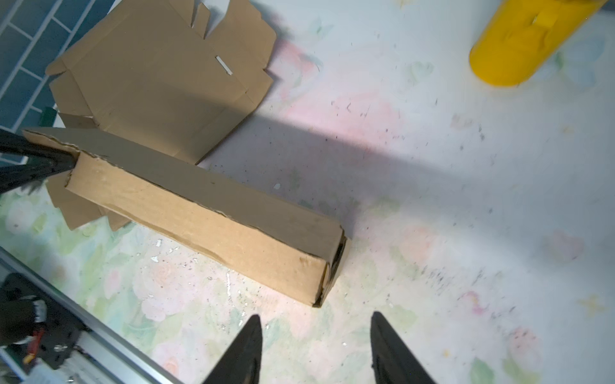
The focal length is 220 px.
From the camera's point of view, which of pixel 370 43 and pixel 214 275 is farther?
pixel 370 43

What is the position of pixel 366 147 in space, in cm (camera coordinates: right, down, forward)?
(8.5, -7.9, 34.1)

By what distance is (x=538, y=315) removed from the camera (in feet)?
0.862

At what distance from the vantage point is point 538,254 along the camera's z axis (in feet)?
0.903

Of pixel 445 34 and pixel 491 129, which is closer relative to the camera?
pixel 491 129

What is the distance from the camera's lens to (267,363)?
303 mm

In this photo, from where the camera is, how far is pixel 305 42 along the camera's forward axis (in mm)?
400

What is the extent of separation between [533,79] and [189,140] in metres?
0.561

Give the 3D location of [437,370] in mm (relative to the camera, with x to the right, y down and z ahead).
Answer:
(154, 196, 269)

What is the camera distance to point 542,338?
25.8 centimetres

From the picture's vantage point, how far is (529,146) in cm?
30.2

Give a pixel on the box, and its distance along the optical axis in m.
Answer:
[216, 226], 0.169 m

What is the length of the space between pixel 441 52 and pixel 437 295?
1.155 ft

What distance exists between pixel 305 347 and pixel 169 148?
1.294 feet

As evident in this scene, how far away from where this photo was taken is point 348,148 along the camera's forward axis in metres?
0.345

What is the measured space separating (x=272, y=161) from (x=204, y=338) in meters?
0.274

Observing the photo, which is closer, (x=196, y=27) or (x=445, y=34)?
(x=445, y=34)

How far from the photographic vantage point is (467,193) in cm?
30.3
